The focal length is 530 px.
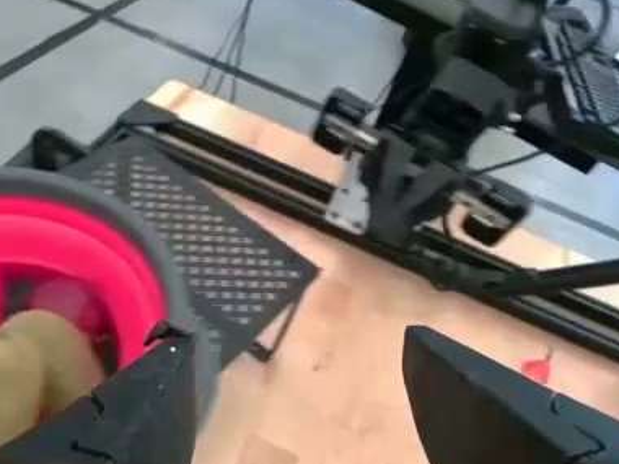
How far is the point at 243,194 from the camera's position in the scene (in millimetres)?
667

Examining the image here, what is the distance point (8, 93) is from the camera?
1.973 m

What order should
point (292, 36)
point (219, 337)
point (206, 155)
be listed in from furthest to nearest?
point (292, 36) > point (206, 155) > point (219, 337)

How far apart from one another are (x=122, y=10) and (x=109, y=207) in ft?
9.022

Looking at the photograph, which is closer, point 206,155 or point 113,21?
point 206,155

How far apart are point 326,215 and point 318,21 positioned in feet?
9.108

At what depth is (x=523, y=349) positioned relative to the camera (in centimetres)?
62.6

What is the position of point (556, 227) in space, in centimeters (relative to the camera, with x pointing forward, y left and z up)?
(236.1, -103.8, 1.7)

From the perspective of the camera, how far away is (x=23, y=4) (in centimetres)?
246.0

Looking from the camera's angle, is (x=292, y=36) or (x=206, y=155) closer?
(x=206, y=155)

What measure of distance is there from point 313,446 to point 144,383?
1.394 feet

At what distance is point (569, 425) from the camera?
0.222 ft

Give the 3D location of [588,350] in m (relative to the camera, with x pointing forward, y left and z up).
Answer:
(0.655, -0.328, -0.142)

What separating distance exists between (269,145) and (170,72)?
6.005 ft

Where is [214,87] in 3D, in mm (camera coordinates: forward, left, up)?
(2393, 439, 658)

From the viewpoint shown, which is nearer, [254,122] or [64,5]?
[254,122]

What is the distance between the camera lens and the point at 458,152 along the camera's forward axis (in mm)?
433

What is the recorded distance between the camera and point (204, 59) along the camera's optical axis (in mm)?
2543

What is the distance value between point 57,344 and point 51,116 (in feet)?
6.503

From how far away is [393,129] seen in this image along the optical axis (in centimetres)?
43.6

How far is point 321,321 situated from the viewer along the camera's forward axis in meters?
0.566

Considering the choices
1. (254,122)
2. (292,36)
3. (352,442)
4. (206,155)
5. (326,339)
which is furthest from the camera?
(292,36)

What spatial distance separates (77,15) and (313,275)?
103.86 inches
